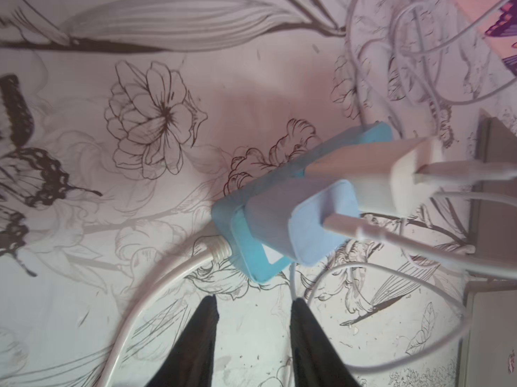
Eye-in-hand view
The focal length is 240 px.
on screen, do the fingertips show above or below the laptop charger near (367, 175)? In the photo, the fingertips are below the laptop charger near (367, 175).
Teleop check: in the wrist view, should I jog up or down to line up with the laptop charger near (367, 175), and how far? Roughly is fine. 4 cm up relative to the gripper axis.
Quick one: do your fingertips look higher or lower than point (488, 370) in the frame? In the frame, the fingertips appear higher than point (488, 370).
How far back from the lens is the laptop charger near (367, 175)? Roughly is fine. About 11 cm from the camera.
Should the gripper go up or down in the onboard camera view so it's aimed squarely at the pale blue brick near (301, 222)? Up, in the image.
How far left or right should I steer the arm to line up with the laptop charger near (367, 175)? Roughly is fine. 5 cm to the right.
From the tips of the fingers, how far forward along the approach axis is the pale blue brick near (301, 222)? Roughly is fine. Around 2 cm to go.
